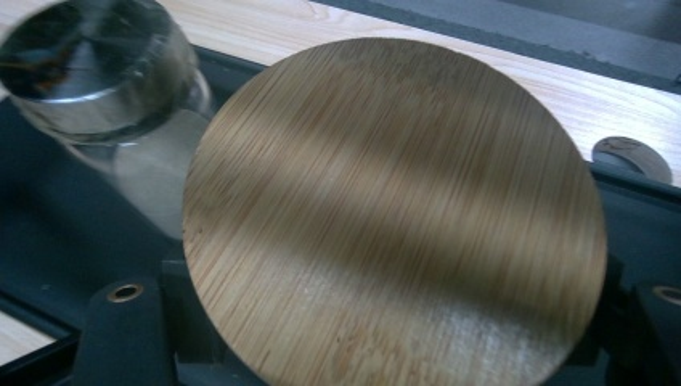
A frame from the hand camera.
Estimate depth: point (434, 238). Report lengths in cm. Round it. 7 centimeters
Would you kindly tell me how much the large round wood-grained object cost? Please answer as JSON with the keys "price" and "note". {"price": null, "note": "I'm sorry, but the price can't be told from this photo."}
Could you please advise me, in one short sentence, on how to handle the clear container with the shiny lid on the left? Please grip it gently but firmly around its sides and keep it upright, as it may be breakable.
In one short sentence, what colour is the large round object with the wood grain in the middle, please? It is light brown.
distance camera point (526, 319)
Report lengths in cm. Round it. 6 centimeters
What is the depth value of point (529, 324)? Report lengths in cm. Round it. 6 centimeters
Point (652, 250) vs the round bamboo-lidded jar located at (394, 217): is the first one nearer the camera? No
